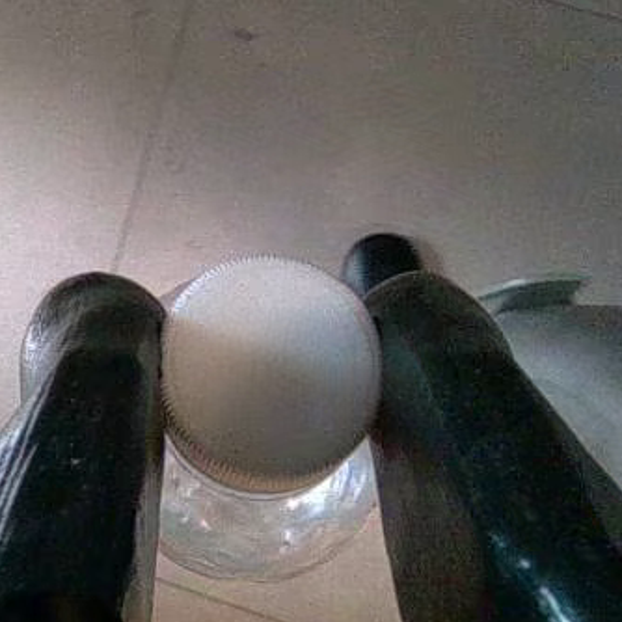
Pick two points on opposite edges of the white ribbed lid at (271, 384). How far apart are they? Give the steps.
Actual span ≈ 2.8 cm
Edges: (271, 257), (271, 490)
Span in pixels = 490 - 257 = 233 px
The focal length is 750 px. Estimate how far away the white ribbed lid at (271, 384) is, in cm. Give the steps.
Distance from the camera = focal length · actual span / span in pixels = 750 · 2.8 / 233 = 9.0 cm
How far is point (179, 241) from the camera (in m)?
0.657
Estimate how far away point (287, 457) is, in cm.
8.6
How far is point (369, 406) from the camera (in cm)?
8.8
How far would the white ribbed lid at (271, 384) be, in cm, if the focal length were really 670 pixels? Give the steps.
Distance from the camera = focal length · actual span / span in pixels = 670 · 2.8 / 233 = 8.1 cm
